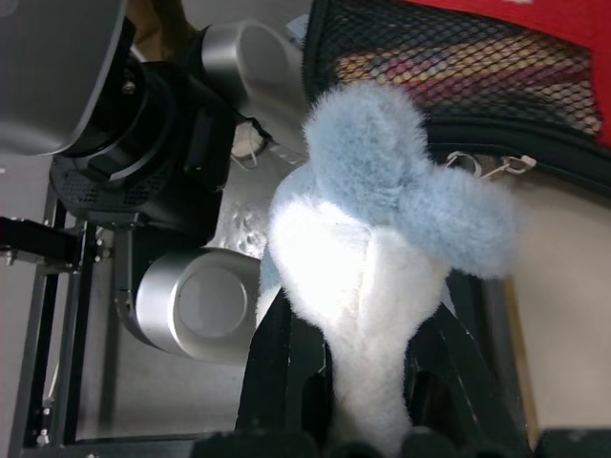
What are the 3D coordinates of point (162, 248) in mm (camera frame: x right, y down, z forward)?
(-100, 14, 274)

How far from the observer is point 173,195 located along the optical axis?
0.833ft

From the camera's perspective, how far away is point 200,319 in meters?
0.27

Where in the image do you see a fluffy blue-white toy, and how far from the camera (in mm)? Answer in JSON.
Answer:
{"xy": [373, 285], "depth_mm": 62}

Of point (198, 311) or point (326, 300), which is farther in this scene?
point (198, 311)

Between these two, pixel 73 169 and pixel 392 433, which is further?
pixel 73 169

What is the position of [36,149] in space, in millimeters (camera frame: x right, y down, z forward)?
(-114, -34, 160)

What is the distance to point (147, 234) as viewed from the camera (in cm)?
26.3

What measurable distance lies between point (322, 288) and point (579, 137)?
0.16 metres

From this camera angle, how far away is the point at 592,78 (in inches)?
6.53

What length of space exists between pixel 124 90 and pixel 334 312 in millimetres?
200

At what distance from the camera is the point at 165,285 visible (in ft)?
0.84

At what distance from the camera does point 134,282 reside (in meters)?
0.26

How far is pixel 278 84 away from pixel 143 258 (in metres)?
0.21

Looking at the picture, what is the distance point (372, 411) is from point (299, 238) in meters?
0.03

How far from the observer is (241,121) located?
15.02 inches

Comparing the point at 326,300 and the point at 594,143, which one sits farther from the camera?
the point at 594,143

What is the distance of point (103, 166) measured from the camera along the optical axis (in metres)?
0.22
